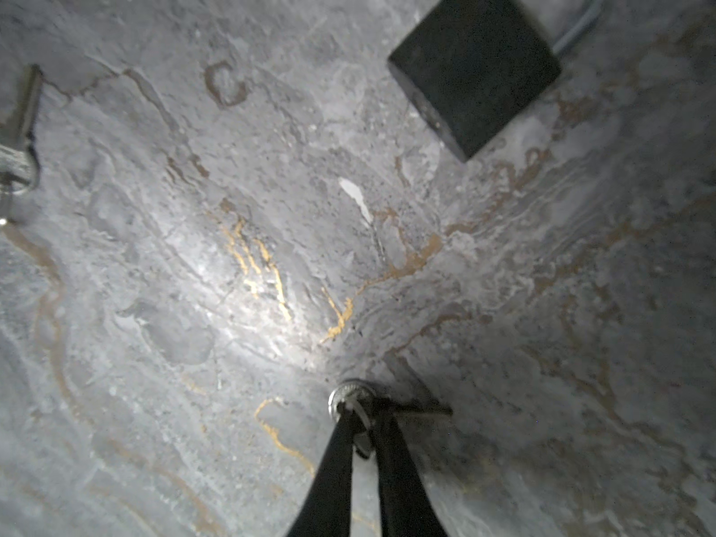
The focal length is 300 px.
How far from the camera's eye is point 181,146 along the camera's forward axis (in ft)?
0.314

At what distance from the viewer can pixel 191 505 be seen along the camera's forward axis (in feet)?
0.384

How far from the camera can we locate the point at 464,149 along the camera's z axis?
0.242 ft

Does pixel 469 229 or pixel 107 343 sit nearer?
pixel 469 229

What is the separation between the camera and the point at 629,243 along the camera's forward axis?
80 mm

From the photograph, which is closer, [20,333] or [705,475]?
[705,475]

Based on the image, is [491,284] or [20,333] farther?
[20,333]

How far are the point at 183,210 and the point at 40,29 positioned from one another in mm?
70

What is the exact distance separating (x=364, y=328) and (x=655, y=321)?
8.3 centimetres

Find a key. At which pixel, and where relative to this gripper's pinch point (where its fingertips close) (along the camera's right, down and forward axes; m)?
(346, 397), offset (-0.006, -0.009, 0.004)

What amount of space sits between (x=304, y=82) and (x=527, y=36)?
0.059 meters

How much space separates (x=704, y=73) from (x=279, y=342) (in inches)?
5.31

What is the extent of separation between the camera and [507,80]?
7.1cm

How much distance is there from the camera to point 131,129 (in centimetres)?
9.8

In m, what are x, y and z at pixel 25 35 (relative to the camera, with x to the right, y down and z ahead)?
(-0.107, -0.071, 0.098)

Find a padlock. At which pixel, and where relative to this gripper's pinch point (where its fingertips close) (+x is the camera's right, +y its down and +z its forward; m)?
[472,74], offset (0.026, -0.092, -0.024)

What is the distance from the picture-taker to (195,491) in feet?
0.380

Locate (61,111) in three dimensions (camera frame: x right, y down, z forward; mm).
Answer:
(-97, -49, 100)

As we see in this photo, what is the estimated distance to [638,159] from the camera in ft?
0.251
